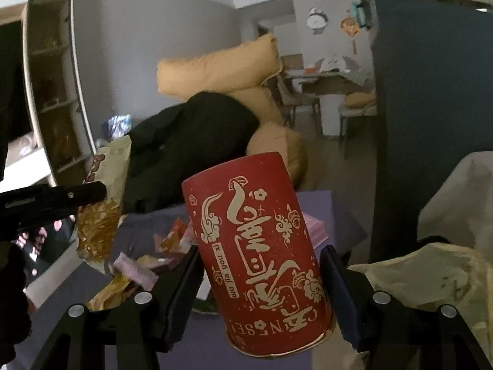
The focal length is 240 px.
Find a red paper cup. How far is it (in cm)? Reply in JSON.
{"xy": [258, 248], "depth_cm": 9.1}
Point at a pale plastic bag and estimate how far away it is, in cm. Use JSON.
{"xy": [449, 275], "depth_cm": 24.4}
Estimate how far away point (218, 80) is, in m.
1.06
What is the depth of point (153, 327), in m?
0.06
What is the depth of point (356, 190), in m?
1.65
